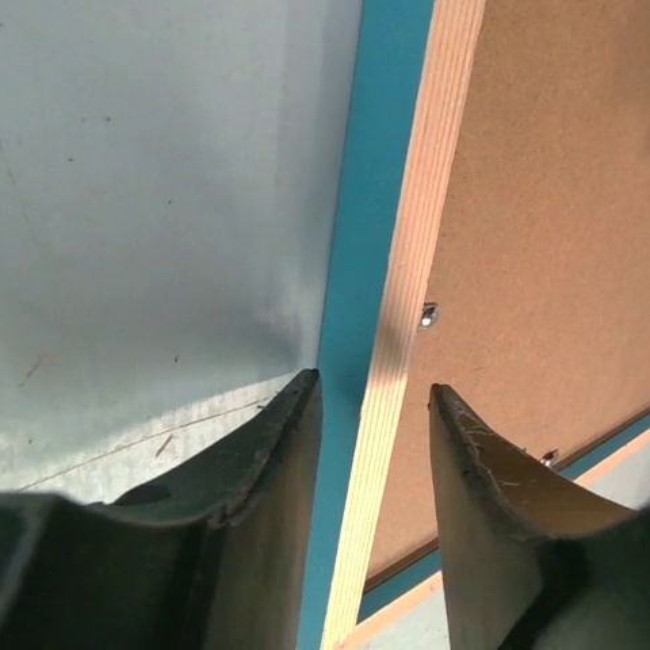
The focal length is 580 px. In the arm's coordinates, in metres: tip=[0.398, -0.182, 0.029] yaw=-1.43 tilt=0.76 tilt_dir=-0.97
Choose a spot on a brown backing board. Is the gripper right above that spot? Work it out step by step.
Brown backing board: at (637, 95)
Where the gripper would land: (371, 394)
Error right in the image ≈ 0.125 m
Error up in the image ≈ 0.056 m
Image right, in the arm's axes = (cos(yaw), sin(yaw)) = (cos(-1.43), sin(-1.43)) = (0.140, -0.990)
Image up, in the arm's axes = (-sin(yaw), cos(yaw)) = (0.990, 0.140)
Move = error right × image right + error up × image up = 0.125 × (0.140, -0.990) + 0.056 × (0.990, 0.140) = (0.073, -0.116) m
Goal = tip + move = (0.398, -0.182) + (0.073, -0.116) = (0.471, -0.298) m
Distance to move = √(0.073² + (-0.116)²) = 0.137 m
Lined up (within 0.02 m)? 0.137 ≥ 0.02, so no
